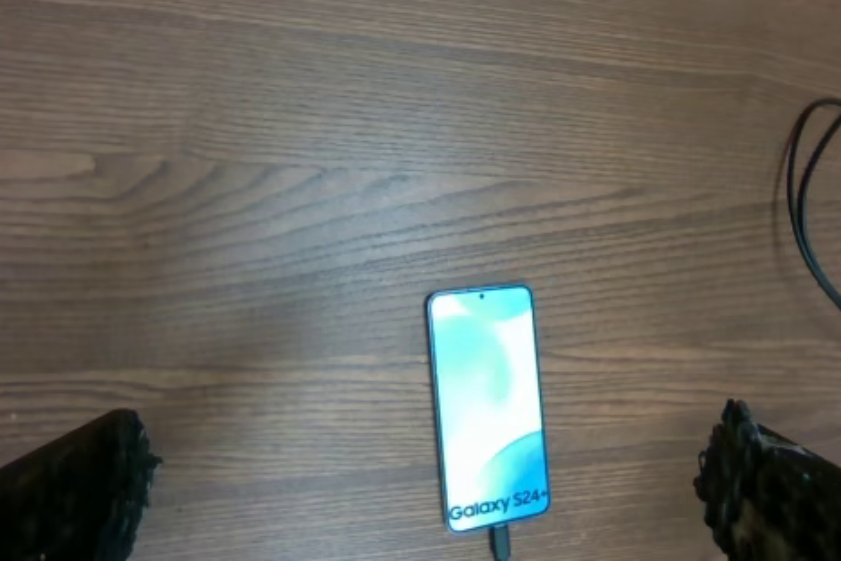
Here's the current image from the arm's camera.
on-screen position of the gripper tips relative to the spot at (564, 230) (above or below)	below
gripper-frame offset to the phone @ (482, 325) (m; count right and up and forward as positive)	(0.03, -0.16, 0.26)
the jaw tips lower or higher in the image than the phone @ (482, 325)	lower
